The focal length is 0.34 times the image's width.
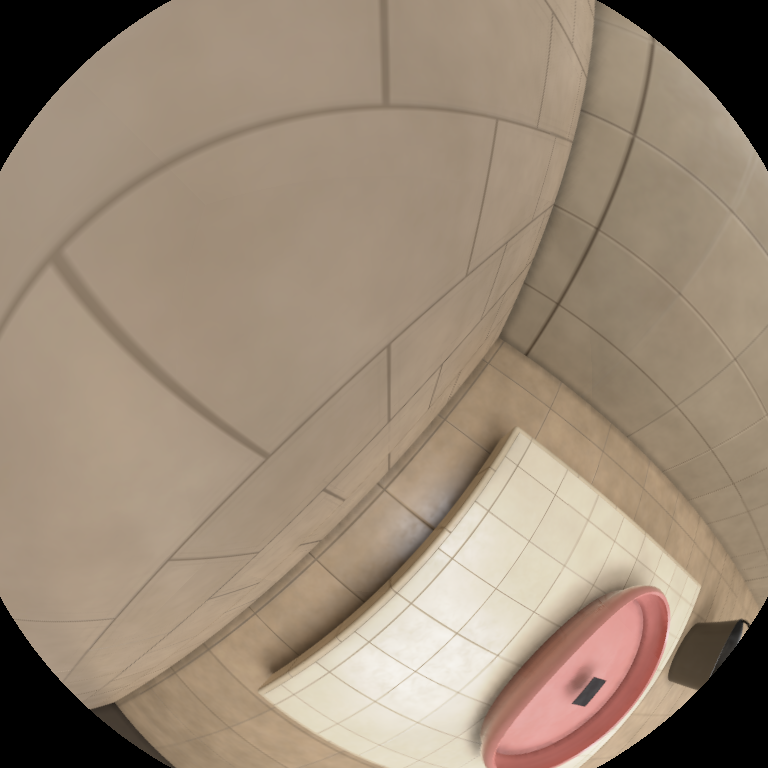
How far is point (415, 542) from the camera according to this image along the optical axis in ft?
2.167

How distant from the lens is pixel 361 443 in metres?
0.377

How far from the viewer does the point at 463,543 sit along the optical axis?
0.542 m

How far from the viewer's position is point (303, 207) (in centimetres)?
9.6

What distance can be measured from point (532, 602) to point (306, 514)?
0.619 meters

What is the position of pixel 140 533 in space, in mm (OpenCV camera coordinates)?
(-170, 104, 107)

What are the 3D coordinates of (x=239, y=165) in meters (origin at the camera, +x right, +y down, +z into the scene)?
(-0.052, -0.078, 0.062)

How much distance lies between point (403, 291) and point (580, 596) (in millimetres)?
879

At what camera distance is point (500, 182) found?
0.704 feet

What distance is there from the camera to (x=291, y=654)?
46.1 cm

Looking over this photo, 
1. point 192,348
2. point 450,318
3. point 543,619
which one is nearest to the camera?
point 192,348

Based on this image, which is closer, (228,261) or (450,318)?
(228,261)

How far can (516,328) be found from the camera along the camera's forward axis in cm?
92.2

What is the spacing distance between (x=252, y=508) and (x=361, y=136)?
11.99 inches

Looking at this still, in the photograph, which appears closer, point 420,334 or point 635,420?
point 420,334

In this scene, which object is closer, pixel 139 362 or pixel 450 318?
pixel 139 362

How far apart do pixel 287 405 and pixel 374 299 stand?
0.099m

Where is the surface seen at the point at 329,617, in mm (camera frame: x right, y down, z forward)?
(-157, 672, 541)

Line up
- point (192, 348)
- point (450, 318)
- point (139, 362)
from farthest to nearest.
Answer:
point (450, 318)
point (192, 348)
point (139, 362)

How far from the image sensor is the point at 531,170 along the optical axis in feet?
0.840

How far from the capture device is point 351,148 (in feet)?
0.290

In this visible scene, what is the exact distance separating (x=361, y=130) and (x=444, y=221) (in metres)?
0.123

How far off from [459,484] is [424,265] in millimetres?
697
